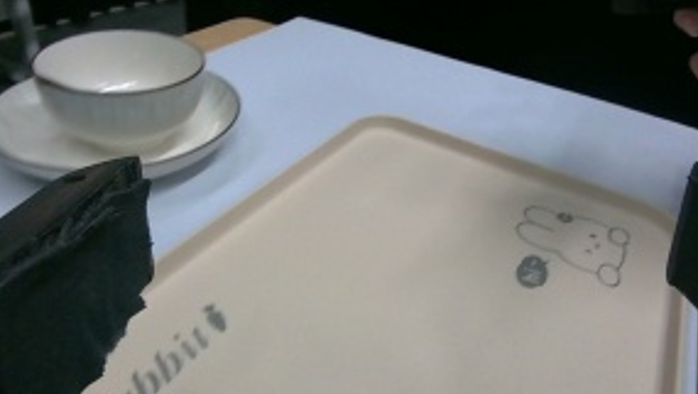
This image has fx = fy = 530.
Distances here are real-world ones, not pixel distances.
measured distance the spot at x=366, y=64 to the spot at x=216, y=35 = 219 mm
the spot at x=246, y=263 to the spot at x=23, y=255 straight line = 262 mm
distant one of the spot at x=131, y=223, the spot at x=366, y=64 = the spot at x=366, y=64
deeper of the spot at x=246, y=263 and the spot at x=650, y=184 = the spot at x=650, y=184
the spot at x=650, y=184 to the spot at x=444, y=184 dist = 178 mm
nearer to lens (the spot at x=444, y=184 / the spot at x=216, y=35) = the spot at x=444, y=184
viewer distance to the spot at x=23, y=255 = 62 mm
